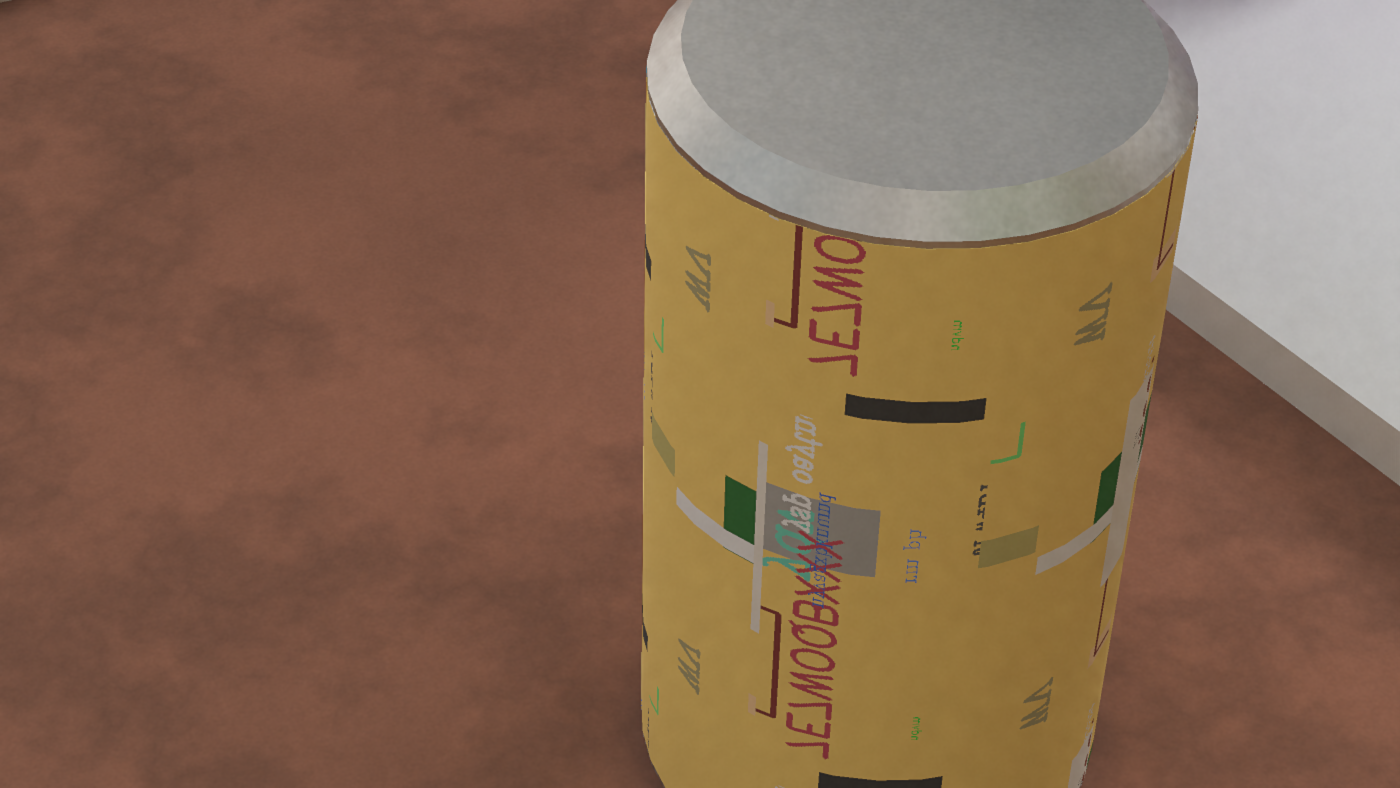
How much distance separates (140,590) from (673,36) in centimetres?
14.8

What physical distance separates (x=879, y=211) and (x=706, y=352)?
0.035m

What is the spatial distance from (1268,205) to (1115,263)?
0.598ft

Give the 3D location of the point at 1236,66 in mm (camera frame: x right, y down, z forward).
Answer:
(102, -62, 524)

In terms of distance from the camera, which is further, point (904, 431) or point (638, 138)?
point (638, 138)

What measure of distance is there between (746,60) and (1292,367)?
170 mm

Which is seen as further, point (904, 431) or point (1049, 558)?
point (1049, 558)

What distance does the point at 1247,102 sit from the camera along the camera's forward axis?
515 millimetres

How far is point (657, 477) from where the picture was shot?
0.359 metres

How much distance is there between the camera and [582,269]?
1.608ft

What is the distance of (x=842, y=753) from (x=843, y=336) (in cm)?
7.1

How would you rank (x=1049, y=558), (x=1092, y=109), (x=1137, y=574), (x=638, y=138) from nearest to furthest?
(x=1092, y=109), (x=1049, y=558), (x=1137, y=574), (x=638, y=138)

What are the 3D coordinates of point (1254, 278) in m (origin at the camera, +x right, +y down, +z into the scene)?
(0.095, -0.020, 0.476)

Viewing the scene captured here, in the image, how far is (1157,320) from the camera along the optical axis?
338mm

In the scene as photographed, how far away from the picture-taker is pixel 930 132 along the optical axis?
1.033 ft

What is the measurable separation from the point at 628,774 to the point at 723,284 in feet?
0.345

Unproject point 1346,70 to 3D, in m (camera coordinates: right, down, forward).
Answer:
(0.123, -0.061, 0.524)

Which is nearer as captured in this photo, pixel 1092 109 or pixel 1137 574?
pixel 1092 109

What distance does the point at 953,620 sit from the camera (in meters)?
0.347

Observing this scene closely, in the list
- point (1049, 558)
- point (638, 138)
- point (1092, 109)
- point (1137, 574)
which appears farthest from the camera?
point (638, 138)

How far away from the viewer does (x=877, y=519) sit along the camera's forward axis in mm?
335

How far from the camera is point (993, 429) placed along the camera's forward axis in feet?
1.070

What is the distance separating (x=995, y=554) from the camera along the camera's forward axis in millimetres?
340
